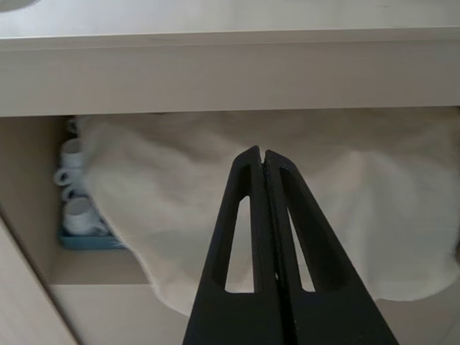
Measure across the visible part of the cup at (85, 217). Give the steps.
Actual span ≈ 7.5 cm
Edge pixels: (85, 197), (85, 235)
Span in the image = 235 - 197 = 38 px
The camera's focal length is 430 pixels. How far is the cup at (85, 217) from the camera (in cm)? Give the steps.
Depth = focal length * actual span / span in the image = 430 * 7.5 / 38 = 84.9 cm
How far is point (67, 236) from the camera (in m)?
0.86
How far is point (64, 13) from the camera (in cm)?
51.3
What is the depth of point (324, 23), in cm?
46.9
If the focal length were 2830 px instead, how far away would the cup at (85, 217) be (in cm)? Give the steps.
Depth = focal length * actual span / span in the image = 2830 * 7.5 / 38 = 558.6 cm
